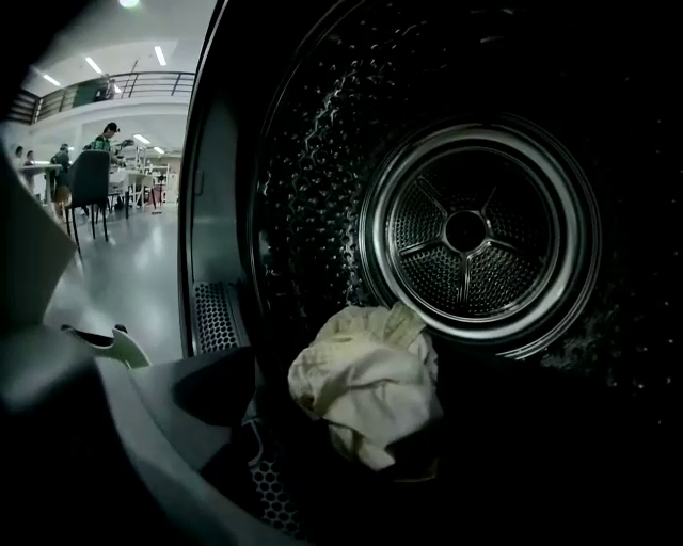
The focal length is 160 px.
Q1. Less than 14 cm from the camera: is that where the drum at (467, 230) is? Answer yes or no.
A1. No

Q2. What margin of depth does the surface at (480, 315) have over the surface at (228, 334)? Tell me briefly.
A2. About 15.8 cm.

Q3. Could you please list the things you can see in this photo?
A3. I can see a metal drum, a crumpled pale cloth, dark gripper parts, a chair, tables, people, a railing and ceiling lights.

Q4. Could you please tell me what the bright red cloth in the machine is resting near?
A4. The cloth is actually pale, not bright red, and it lies near the front of the metal drum.

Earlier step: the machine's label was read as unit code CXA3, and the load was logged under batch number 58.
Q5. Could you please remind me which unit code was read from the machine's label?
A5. The unit code read from the label was CXA3.

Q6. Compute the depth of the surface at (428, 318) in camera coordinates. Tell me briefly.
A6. The surface at (428, 318) sits about 37.9 cm away.

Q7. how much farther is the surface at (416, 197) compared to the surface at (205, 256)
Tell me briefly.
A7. About 22.0 cm.

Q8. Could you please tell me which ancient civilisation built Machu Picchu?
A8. The Inca civilisation

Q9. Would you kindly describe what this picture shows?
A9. It shows a view into a dark machine's metal drum with a crumpled pale cloth inside, while a bright room with people and furniture is visible to the left.

